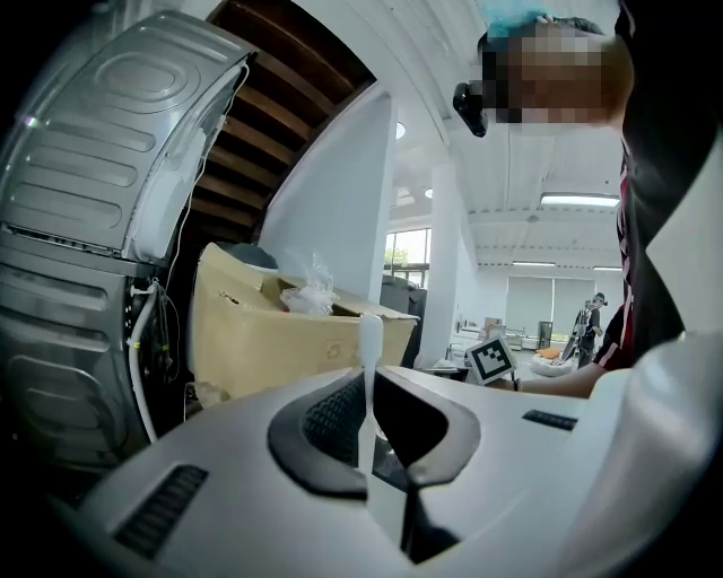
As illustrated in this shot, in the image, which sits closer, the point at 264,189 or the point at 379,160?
the point at 379,160

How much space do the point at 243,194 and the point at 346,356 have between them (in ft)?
6.121

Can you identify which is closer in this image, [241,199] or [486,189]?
[241,199]

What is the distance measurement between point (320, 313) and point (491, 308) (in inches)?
227.30

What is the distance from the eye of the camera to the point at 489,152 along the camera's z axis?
4.555 feet

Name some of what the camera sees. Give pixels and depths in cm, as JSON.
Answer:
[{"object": "slim white stick", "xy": [368, 339], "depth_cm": 9.8}]

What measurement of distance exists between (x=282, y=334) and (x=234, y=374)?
9.0cm

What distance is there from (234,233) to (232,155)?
89.7 centimetres

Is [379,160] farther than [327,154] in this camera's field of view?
No

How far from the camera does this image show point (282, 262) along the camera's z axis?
1.351 m

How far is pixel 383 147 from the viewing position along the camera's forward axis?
0.851 meters

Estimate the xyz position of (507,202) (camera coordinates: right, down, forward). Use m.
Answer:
(2.362, -1.356, 2.125)

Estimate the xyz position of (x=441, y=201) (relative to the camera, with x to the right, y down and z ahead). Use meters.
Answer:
(0.772, -0.832, 1.502)

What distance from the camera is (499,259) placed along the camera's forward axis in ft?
12.383

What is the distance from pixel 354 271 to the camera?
33.11 inches

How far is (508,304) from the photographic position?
431.4 cm

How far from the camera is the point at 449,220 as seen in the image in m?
1.430

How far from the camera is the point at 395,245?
11.546 feet
